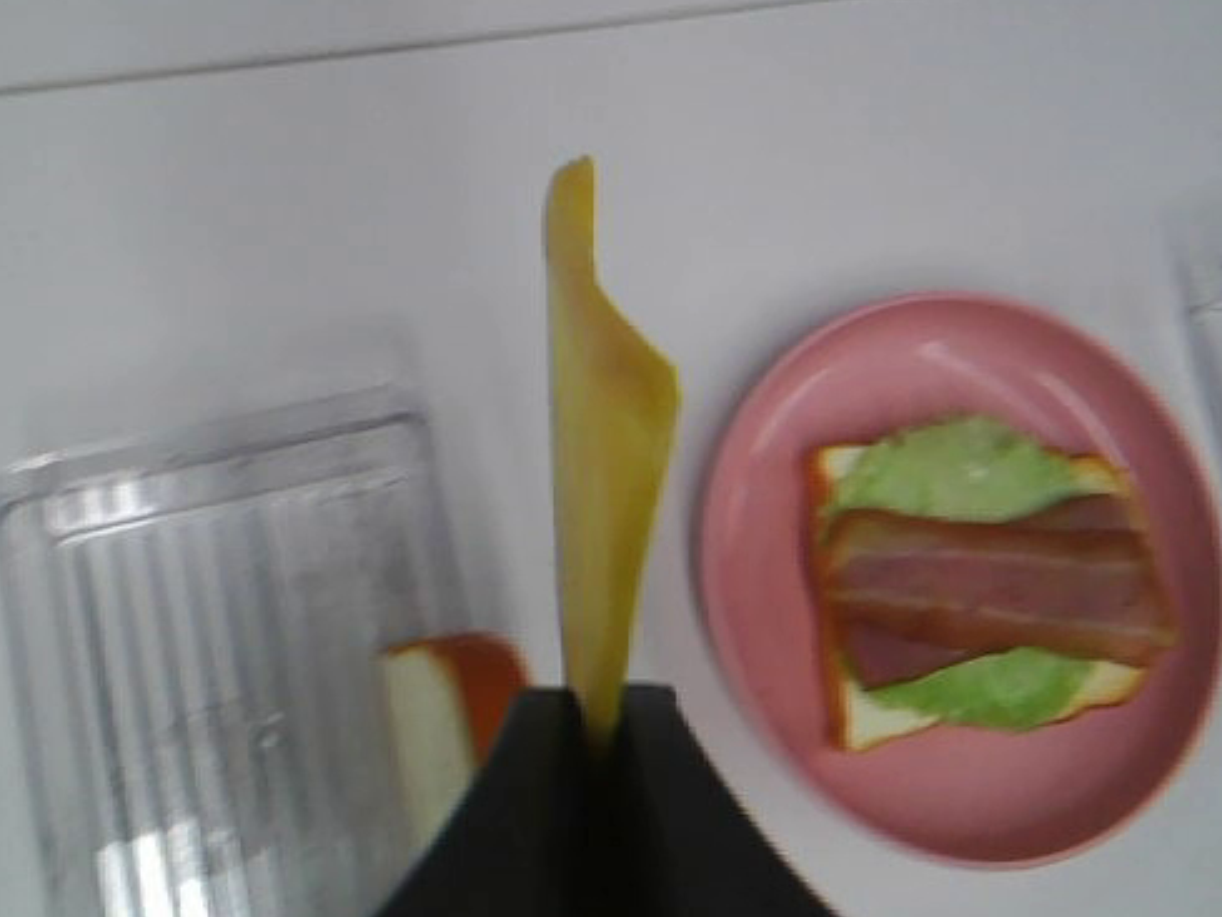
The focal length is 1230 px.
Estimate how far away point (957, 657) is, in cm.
44.2
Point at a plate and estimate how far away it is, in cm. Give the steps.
Pixel: (975, 795)
Endpoints: (768, 374), (1170, 776)
Apparent size = sqrt((1170 - 768)^2 + (776 - 374)^2) = 569 px
Physical size: about 20.6 cm
Distance from the camera = focal length * physical size / apparent size = 1230 * 20.6 / 569 = 44.5 cm
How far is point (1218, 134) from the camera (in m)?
0.551
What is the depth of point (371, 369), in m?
0.454
